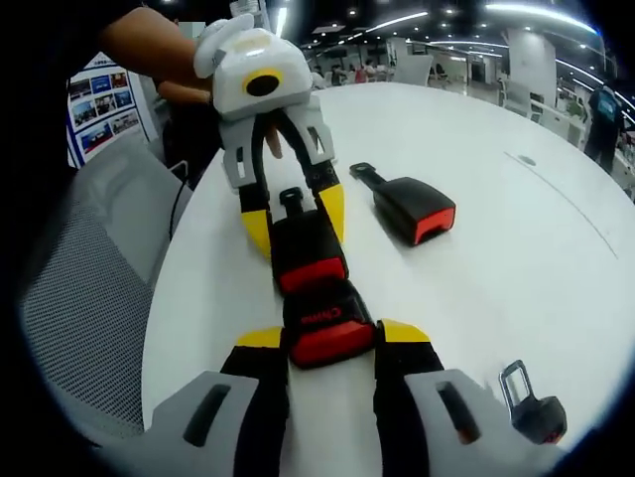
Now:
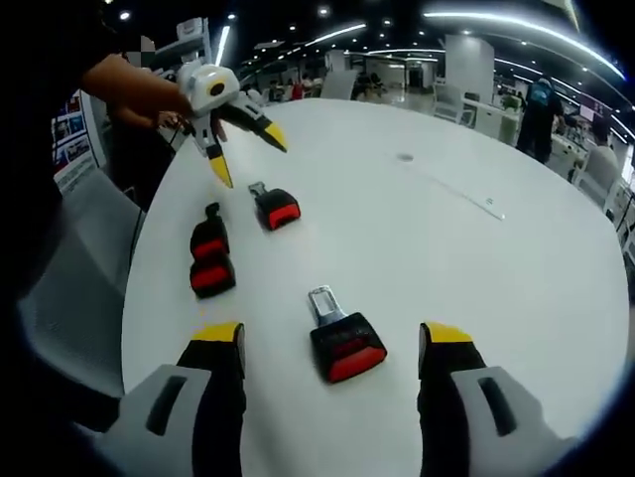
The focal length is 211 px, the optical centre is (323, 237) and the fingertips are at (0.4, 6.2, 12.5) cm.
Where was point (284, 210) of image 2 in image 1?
[440, 216]
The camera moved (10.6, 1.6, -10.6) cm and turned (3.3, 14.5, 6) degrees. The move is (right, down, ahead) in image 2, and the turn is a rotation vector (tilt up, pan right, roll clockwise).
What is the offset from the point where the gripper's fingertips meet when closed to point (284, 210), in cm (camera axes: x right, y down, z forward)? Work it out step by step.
Same point in image 1: (440, 216)
Lens distortion: too large to triangulate
Depth ≈ 27.6 cm
Right of the camera ≈ -5.3 cm
Down from the camera ≈ -3.6 cm
From the fingertips = (right, down, depth) − fingertips = (-5.3, -3.6, 27.6) − (0.4, 6.2, 12.5) = (-5.7, -9.8, 15.1) cm
Would closing now pinch that exact spot? no
